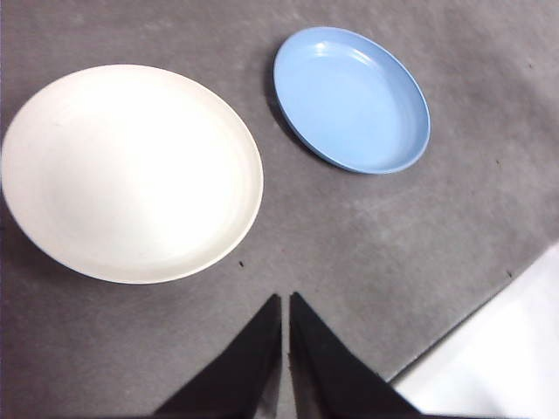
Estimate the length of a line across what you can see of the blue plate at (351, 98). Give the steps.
True size ≈ 20.3 cm
Edge pixels: (280, 48), (421, 155)
Size in pixels = √((421 − 280)² + (155 − 48)²) = 177 px
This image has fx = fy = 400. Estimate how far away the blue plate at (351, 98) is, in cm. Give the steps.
Distance = focal length × true size / size in pixels = 400 × 20.3 / 177 = 45.9 cm
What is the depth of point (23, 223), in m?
0.278
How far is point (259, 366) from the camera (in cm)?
8.1
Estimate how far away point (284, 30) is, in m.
0.492
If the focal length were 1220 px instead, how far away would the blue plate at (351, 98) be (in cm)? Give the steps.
Distance = focal length × true size / size in pixels = 1220 × 20.3 / 177 = 139.9 cm
